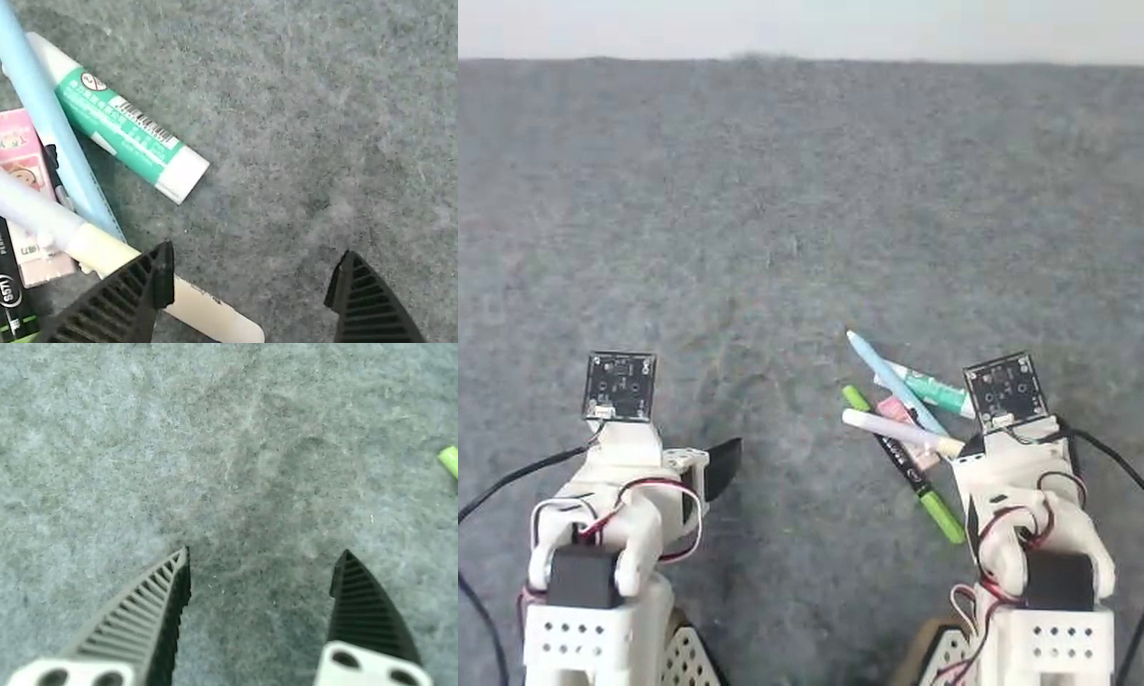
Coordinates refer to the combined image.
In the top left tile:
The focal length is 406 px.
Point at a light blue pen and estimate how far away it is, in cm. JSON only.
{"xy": [37, 101], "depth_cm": 13.9}
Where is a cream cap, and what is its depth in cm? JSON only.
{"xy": [214, 319], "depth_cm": 13.7}
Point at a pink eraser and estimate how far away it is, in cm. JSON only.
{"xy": [16, 165], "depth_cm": 13.4}
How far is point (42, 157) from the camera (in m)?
0.136
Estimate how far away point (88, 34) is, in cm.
16.9
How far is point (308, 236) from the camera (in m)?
0.166
